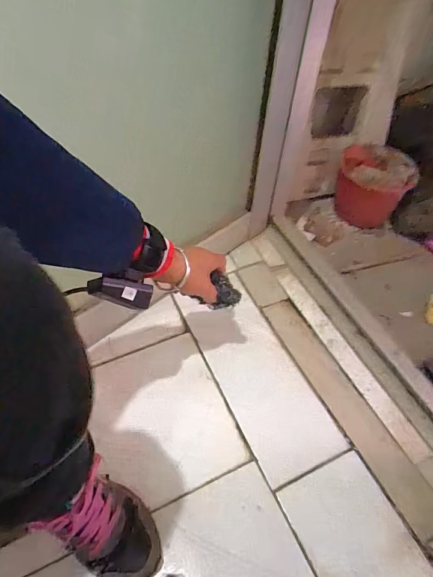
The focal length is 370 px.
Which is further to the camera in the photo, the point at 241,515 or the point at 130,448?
the point at 130,448

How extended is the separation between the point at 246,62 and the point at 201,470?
1.817ft

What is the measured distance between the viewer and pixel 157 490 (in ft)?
1.68

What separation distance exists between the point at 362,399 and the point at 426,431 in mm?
98

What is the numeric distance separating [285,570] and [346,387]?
0.28 m

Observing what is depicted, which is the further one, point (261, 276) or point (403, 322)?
point (403, 322)

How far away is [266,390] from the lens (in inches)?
24.17

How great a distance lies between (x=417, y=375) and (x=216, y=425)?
35.0cm

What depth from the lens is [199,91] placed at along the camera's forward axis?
41.1cm

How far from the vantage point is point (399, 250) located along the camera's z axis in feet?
3.26

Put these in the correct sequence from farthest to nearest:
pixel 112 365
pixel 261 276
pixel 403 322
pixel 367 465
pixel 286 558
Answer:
pixel 403 322 > pixel 261 276 > pixel 112 365 > pixel 367 465 > pixel 286 558

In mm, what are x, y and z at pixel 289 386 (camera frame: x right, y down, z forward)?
(122, 164, 618)

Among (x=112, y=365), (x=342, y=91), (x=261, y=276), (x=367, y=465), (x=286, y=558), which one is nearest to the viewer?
(x=286, y=558)

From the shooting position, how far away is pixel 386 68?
1.07 meters

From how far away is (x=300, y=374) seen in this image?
0.64m

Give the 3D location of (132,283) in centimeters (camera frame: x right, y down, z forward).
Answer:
(-9.5, -0.6, 41.9)

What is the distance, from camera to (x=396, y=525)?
49.3 cm

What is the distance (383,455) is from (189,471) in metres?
0.29

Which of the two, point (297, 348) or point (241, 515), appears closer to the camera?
point (241, 515)

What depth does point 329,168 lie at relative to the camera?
1038 millimetres

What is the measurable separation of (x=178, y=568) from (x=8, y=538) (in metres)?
0.21

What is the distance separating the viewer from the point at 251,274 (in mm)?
772

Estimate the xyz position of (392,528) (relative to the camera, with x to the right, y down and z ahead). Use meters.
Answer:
(0.233, 0.319, 0.491)
